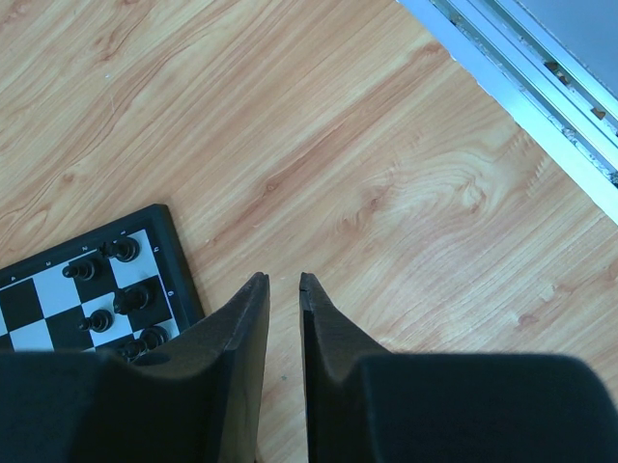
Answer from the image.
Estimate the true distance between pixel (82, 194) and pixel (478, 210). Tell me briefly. That's roughly 283 mm.
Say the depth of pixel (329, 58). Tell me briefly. I'd estimate 283 mm.
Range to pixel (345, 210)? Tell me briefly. 279 mm, roughly.
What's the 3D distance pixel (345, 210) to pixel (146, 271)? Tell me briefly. Approximately 142 mm.
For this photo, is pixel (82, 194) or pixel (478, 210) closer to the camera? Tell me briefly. Looks like pixel (478, 210).
